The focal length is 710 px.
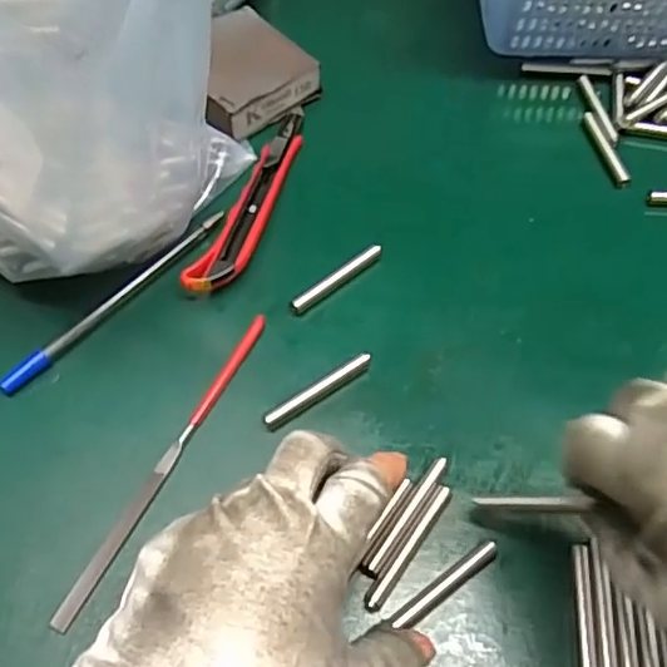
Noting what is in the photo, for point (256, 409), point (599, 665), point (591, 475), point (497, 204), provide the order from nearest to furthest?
point (591, 475) → point (599, 665) → point (256, 409) → point (497, 204)

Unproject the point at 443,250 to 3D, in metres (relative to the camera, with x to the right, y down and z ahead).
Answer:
(0.060, -0.045, 0.384)

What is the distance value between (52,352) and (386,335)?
0.162 m

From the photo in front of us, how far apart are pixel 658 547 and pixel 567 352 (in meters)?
0.158

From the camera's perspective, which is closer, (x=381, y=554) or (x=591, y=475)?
(x=591, y=475)

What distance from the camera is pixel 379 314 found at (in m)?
0.359

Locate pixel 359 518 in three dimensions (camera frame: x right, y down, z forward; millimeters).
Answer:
(9, 64, 244)

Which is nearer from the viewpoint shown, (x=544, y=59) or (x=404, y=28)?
(x=544, y=59)

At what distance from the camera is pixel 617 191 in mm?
408

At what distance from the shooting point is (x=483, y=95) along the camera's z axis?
0.467 meters

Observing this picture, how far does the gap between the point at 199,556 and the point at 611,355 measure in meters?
0.220

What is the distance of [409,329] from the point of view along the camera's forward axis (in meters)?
0.354

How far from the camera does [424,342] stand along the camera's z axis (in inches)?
13.77

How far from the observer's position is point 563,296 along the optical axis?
1.205ft

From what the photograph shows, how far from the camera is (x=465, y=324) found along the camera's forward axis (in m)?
0.356

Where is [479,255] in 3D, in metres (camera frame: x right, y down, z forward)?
(0.079, -0.042, 0.382)

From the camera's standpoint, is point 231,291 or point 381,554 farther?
point 231,291

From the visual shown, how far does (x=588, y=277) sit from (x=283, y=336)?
0.165 metres

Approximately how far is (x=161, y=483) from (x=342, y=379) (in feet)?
0.307

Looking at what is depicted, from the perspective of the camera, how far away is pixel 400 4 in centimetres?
53.5

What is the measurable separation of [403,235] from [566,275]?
0.090 metres

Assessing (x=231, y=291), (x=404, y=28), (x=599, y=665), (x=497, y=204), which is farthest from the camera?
(x=404, y=28)

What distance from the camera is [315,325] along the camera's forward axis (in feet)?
1.160
